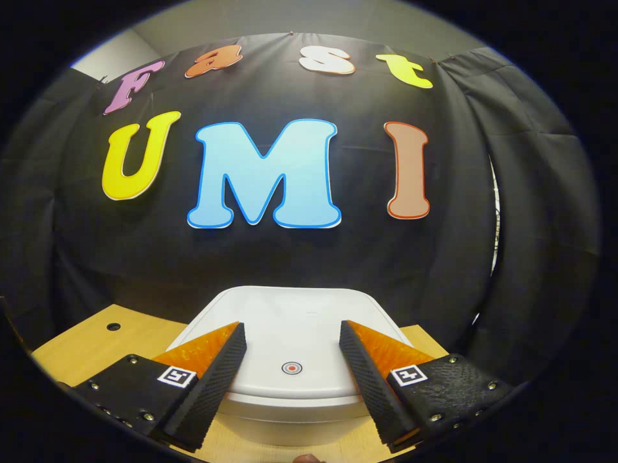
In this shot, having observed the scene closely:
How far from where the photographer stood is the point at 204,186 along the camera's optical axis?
1.346 feet

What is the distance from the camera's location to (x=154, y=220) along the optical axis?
16.40 inches

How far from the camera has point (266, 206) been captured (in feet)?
1.387

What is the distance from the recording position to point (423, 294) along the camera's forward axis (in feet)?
1.811

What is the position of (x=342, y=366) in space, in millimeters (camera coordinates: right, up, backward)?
(27, -111, -118)

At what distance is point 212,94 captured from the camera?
1.344ft

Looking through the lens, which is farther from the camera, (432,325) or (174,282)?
(432,325)

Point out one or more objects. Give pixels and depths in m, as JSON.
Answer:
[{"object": "small red dot button", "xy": [291, 368], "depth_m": 0.114}]

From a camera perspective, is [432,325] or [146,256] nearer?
[146,256]

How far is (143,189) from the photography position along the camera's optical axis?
39.2 cm

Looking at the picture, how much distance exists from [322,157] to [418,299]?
0.551 m

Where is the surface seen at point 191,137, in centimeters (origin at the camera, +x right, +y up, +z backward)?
(-29.3, 27.6, -40.8)

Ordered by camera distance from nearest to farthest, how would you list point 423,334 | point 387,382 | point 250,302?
point 387,382 < point 250,302 < point 423,334

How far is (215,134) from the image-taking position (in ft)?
1.322

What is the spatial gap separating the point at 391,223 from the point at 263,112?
451 millimetres

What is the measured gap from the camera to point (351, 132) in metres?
0.442

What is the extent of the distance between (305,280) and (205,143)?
45.2cm

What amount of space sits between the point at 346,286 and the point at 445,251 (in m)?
0.335
